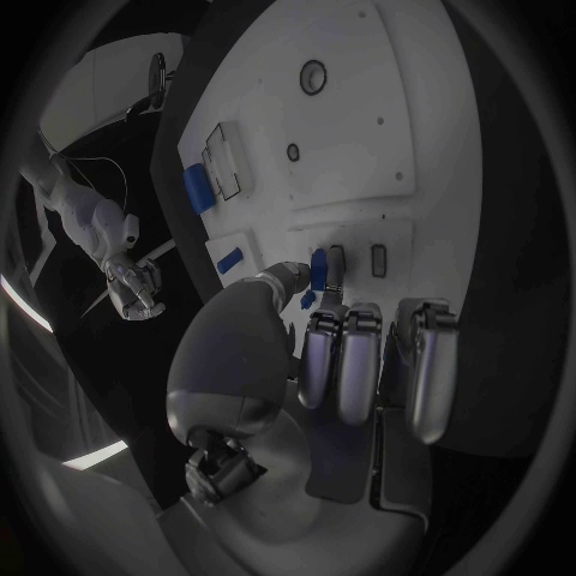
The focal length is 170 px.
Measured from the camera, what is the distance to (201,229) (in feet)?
1.05

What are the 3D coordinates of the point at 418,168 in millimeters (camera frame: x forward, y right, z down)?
(76, 84, -64)

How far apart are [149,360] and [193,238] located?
3.137 feet

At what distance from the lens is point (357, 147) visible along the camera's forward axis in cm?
8.7

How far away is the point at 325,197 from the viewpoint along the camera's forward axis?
12.0cm

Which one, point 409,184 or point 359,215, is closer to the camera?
point 409,184

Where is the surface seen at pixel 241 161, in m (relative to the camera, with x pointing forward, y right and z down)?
(0.150, -0.053, -0.111)

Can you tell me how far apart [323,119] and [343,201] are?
5.4 centimetres

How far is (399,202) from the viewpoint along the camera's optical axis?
0.10 meters

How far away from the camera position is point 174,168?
0.28 metres

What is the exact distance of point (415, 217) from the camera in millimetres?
91

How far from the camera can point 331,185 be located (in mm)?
112

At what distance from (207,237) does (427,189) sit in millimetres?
367

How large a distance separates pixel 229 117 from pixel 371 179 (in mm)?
162

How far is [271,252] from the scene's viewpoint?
20.2 cm

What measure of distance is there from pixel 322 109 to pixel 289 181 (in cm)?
5.7

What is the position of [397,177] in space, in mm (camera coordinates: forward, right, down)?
(81, 68, -58)

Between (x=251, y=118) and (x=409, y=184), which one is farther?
(x=251, y=118)

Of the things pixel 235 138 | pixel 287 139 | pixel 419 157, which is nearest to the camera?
pixel 419 157

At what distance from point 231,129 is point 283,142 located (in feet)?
0.23

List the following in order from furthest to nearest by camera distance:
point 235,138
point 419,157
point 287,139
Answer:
point 235,138, point 287,139, point 419,157

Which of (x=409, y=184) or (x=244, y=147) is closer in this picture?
(x=409, y=184)

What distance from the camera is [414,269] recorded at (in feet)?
0.35
